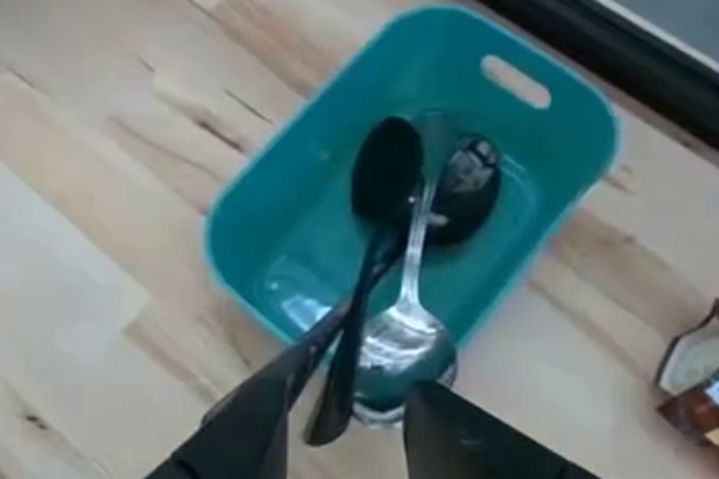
- Is the metal spoon seen at (406, 320) sitting left or right of the fingertips?
- right
- What is the depth gap between the gripper fingertips and the metal spoon seen at (406, 320), along the approach direction only? A rough figure will do.
- 113 millimetres
- Relative to my fingertips, how far to the side is the small teal bin seen at (531, 105)? A rough figure will do.
- right 93 millimetres
- Estimate the vertical offset, in the tool frame, from the end-effector axis to the small teal bin seen at (531, 105). A rough figure will do.
- up 31 millimetres
- Tell me how much farther the gripper must advance to line up with the black spoon seen at (379, 179). A rough figure will do.
- 194 millimetres
- Which way to the black spoon seen at (379, 179) from the tool tip, left or right?
- right
- Going 130 millimetres along the direction the fingers point: short of the small teal bin seen at (531, 105) still? (Y/N)
- Y
